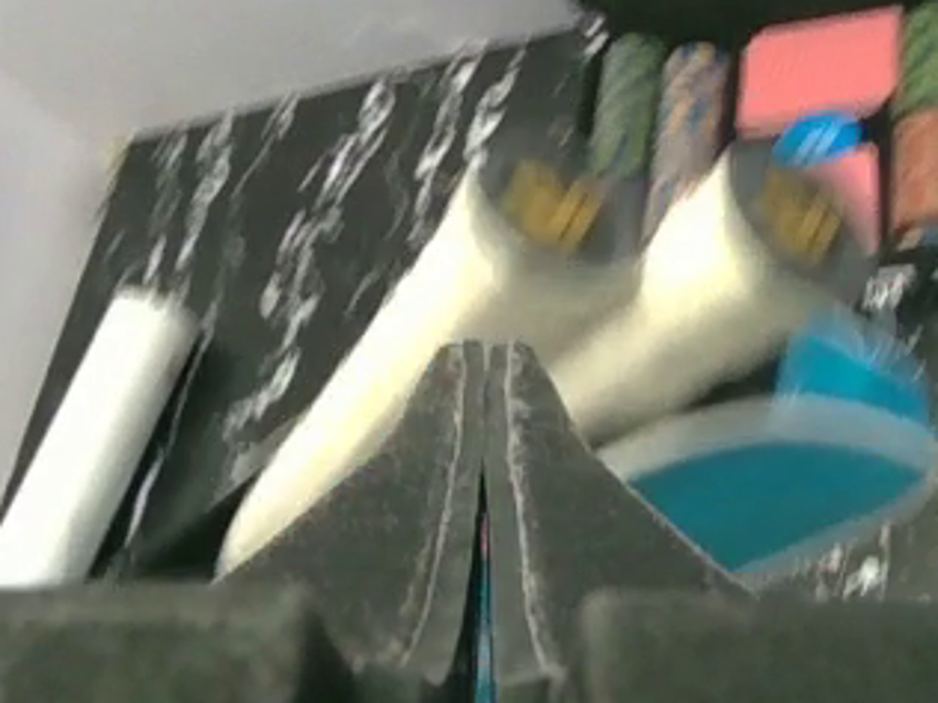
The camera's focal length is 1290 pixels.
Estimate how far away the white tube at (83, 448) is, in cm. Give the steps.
Physical span ~ 6.4 cm
Endpoints: (46, 430), (131, 472)
Span in the image = sqrt((131 - 46)**2 + (472 - 430)**2) = 95 px
Distance = focal length * physical span / span in the image = 1290 * 6.4 / 95 = 86.9 cm
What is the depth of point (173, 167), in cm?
107.8
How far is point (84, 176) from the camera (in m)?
1.135
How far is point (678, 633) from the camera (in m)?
0.034
